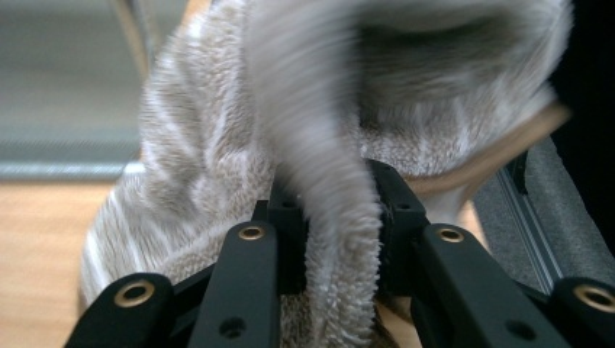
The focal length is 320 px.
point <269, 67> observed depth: 8.6 cm
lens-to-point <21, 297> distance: 12.8 cm
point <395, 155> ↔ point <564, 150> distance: 114.2 cm
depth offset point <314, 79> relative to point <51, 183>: -8.0 cm
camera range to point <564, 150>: 95.4 cm
